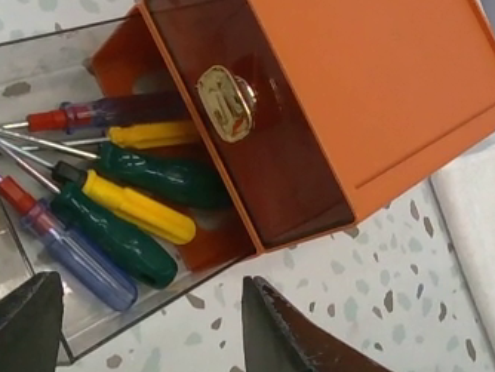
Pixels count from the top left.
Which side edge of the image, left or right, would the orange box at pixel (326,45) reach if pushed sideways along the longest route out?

Left.

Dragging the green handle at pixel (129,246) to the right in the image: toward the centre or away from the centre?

Toward the centre.

